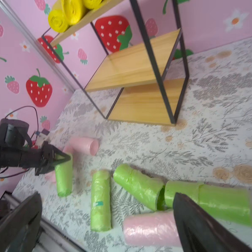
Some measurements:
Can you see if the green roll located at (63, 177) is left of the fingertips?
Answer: Yes.
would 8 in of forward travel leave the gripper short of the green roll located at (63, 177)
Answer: Yes.
